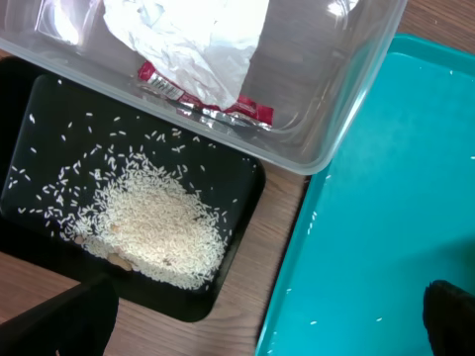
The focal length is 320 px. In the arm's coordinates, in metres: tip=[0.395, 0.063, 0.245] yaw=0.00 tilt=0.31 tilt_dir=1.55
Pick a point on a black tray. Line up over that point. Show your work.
Black tray: pixel (4, 228)
Going straight down, the gripper lands at: (269, 177)
Offset right in the image ~ -0.288 m
Offset up in the image ~ -0.059 m
Image right, in the arm's axes = (cos(yaw), sin(yaw)) = (cos(0.00), sin(0.00)) = (1.000, 0.000)
Image up, in the arm's axes = (-sin(yaw), cos(yaw)) = (0.000, 1.000)
Move = offset right * image right + offset up * image up = -0.288 * (1.000, 0.000) + (-0.059) * (0.000, 1.000) = (-0.288, -0.059) m
Target = tip + move = (0.395, 0.063) + (-0.288, -0.059) = (0.107, 0.004) m
Length of the move = sqrt((-0.288)**2 + (-0.059)**2) = 0.294 m
Lined up before the move (within 0.02 m)? 0.294 >= 0.02, so no
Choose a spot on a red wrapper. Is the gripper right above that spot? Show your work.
Red wrapper: pixel (245, 110)
Going straight down, the gripper lands at: (269, 177)
Offset right in the image ~ -0.022 m
Offset up in the image ~ 0.067 m
Image right, in the arm's axes = (cos(yaw), sin(yaw)) = (cos(0.00), sin(0.00)) = (1.000, 0.000)
Image up, in the arm's axes = (-sin(yaw), cos(yaw)) = (0.000, 1.000)
Move = offset right * image right + offset up * image up = -0.022 * (1.000, 0.000) + 0.067 * (0.000, 1.000) = (-0.022, 0.067) m
Target = tip + move = (0.395, 0.063) + (-0.022, 0.067) = (0.373, 0.130) m
Length of the move = sqrt((-0.022)**2 + 0.067**2) = 0.071 m
Lined up (within 0.02 m)? 0.071 >= 0.02, so no
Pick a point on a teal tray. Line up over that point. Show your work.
Teal tray: pixel (447, 189)
Going straight down, the gripper lands at: (269, 177)
Offset right in the image ~ 0.188 m
Offset up in the image ~ -0.010 m
Image right, in the arm's axes = (cos(yaw), sin(yaw)) = (cos(0.00), sin(0.00)) = (1.000, 0.000)
Image up, in the arm's axes = (-sin(yaw), cos(yaw)) = (0.000, 1.000)
Move = offset right * image right + offset up * image up = 0.188 * (1.000, 0.000) + (-0.010) * (0.000, 1.000) = (0.188, -0.010) m
Target = tip + move = (0.395, 0.063) + (0.188, -0.010) = (0.583, 0.053) m
Length of the move = sqrt(0.188**2 + (-0.010)**2) = 0.188 m
Lined up before the move (within 0.02 m)? 0.188 >= 0.02, so no
